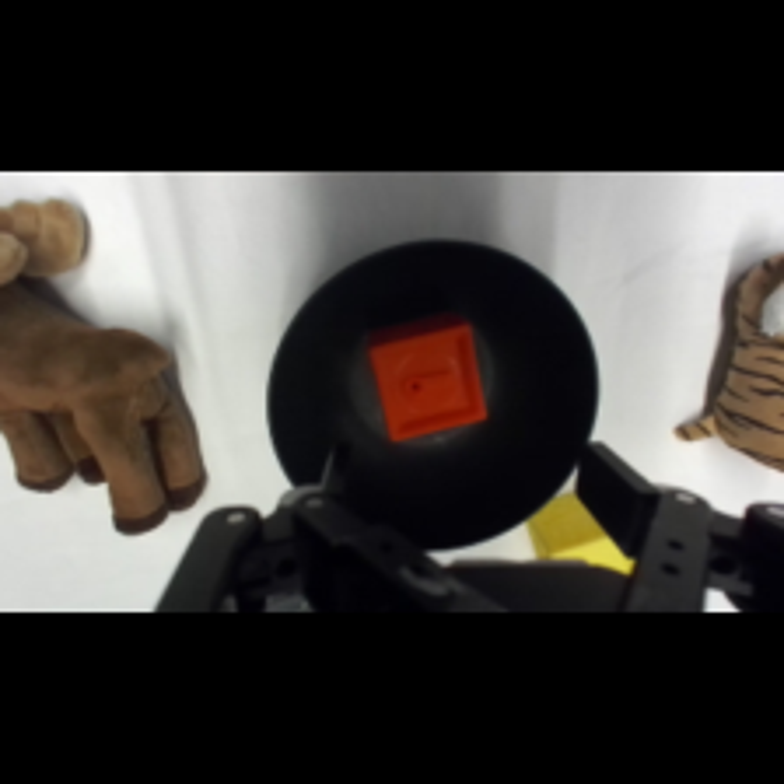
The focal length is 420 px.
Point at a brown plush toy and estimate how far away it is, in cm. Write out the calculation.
Pixel: (89, 393)
Edge pixels: (30, 206), (130, 534)
Apparent span = sqrt((130 - 30)**2 + (534 - 206)**2) = 343 px
Real span ~ 19.4 cm
Depth = focal length * real span / apparent span = 420 * 19.4 / 343 = 23.8 cm
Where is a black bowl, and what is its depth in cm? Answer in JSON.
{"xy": [309, 376], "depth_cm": 24.9}
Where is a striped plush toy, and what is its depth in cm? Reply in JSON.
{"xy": [743, 358], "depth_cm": 26.2}
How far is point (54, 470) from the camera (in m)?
0.269
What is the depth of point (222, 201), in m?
0.244
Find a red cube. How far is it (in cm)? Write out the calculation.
Pixel: (425, 379)
Edge pixels: (379, 389), (478, 364)
Apparent span = sqrt((478 - 379)**2 + (389 - 364)**2) = 102 px
Real span ~ 5.5 cm
Depth = focal length * real span / apparent span = 420 * 5.5 / 102 = 22.6 cm
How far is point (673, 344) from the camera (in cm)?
28.2
